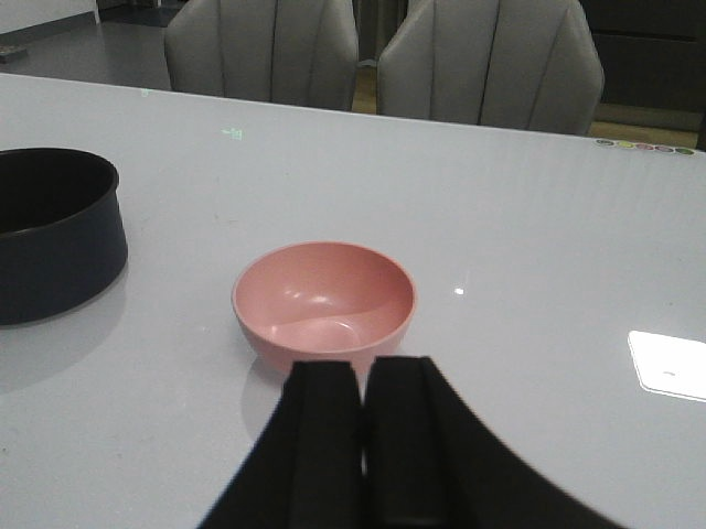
the surface at 532,237 depth	59 centimetres
estimated depth of the surface at 198,33	131 centimetres
the surface at 186,50 to the surface at 532,237 straight line	104 centimetres
the surface at 119,300 camera range	47 centimetres
the surface at 664,484 depth from viewpoint	34 centimetres
